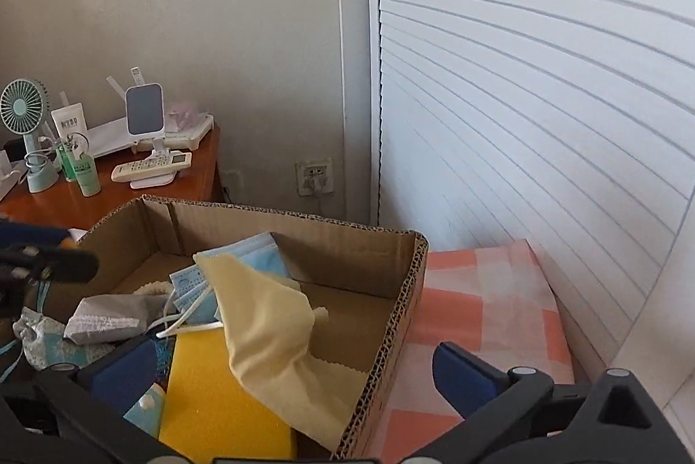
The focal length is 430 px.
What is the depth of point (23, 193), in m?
0.702
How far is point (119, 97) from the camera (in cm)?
83.2
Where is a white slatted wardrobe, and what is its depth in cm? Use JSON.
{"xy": [542, 77], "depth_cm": 30.6}
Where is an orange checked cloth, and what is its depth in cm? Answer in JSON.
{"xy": [484, 304], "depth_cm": 31.6}
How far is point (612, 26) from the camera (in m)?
0.204
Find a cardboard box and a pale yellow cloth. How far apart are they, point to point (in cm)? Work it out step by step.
Cardboard box: at (403, 304), depth ≈ 23.1 cm
Pale yellow cloth: at (270, 320), depth ≈ 21.5 cm
Gap across the image ≈ 7.2 cm
Depth gap = 23.1 - 21.5 = 1.6 cm
Distance = √(gap across the image² + depth gap²) = √(7.2² + 1.6²) = 7.4 cm
